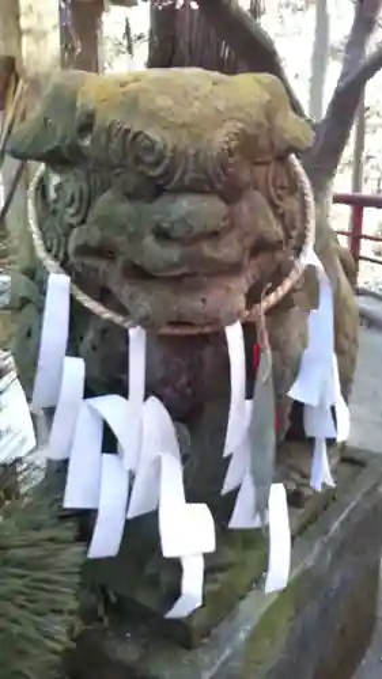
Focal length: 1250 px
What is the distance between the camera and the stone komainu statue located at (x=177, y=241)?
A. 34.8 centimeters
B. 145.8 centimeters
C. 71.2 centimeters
B
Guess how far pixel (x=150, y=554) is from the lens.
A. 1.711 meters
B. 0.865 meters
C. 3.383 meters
A
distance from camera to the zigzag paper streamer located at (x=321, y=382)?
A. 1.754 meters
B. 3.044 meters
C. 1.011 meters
A
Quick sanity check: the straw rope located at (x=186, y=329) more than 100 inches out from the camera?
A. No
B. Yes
A
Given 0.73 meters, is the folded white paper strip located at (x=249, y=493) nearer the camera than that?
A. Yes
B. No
B
